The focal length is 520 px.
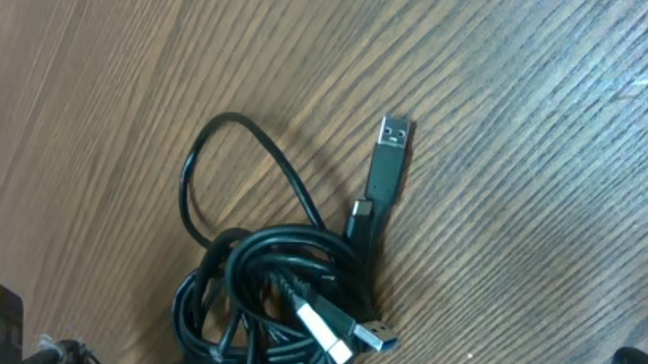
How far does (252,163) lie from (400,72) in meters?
0.102

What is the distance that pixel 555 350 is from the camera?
193 millimetres

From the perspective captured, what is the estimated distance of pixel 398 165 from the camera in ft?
0.742

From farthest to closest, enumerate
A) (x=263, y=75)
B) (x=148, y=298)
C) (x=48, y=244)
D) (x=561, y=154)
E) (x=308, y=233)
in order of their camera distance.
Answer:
(x=48, y=244)
(x=148, y=298)
(x=263, y=75)
(x=308, y=233)
(x=561, y=154)

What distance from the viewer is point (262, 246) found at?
9.46 inches

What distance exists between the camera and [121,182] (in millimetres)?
367

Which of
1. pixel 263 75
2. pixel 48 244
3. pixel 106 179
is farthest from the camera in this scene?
pixel 48 244

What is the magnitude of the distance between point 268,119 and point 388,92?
7.5cm

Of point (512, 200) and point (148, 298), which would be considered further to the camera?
point (148, 298)

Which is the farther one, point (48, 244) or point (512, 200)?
point (48, 244)

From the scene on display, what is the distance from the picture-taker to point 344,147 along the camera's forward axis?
249 mm

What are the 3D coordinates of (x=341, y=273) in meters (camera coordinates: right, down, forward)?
(0.008, 0.040, 0.228)

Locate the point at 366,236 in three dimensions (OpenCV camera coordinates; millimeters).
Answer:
(20, 25, 234)

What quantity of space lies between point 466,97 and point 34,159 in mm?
380

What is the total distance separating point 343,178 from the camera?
251 mm

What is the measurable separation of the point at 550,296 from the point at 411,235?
6.4cm

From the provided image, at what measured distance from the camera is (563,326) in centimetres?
19.1

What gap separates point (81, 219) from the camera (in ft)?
1.315

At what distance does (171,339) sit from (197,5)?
210 millimetres

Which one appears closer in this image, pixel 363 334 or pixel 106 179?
pixel 363 334

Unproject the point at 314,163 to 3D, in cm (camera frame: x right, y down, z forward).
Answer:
(-0.4, -0.9, 26.1)

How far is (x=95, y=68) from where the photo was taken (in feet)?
1.249

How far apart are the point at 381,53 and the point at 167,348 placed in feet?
0.778
